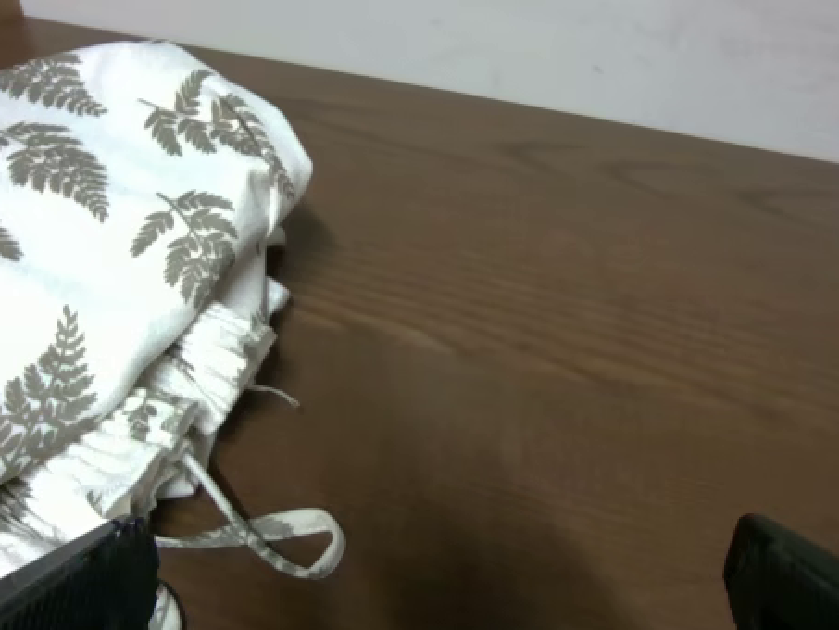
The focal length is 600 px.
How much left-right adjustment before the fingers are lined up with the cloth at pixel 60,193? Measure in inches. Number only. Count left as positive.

+5.9

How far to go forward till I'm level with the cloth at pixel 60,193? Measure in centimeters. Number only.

17.2

